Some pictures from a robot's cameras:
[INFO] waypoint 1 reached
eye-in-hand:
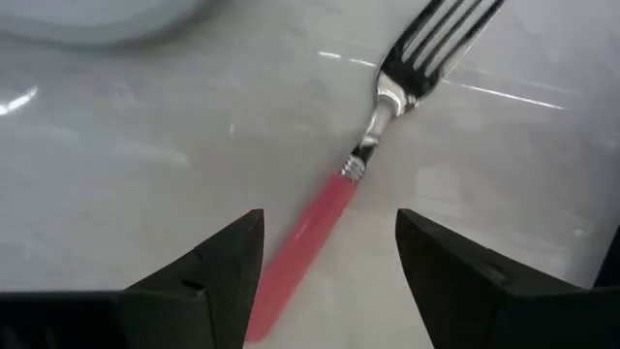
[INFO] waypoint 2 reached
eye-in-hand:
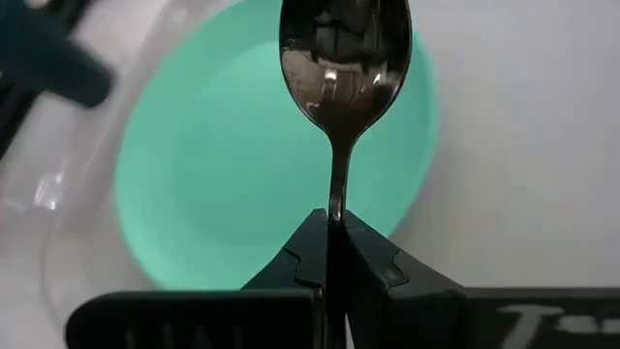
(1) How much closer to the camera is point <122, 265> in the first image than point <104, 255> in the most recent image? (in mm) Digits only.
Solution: 102
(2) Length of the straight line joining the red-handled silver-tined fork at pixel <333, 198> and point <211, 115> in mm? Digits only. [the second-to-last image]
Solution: 66
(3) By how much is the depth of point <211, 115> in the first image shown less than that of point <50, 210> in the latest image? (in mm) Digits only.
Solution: 166
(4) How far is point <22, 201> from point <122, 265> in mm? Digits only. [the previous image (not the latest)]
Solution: 53
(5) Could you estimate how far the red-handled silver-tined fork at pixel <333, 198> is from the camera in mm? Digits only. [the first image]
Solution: 146
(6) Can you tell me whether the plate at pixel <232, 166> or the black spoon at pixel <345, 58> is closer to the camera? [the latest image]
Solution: black spoon
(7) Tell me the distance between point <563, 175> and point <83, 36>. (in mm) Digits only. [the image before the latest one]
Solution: 220
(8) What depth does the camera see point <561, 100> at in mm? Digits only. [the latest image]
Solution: 168
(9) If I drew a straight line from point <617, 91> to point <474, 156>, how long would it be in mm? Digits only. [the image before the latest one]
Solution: 67
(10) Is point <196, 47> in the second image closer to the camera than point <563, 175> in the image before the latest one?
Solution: No
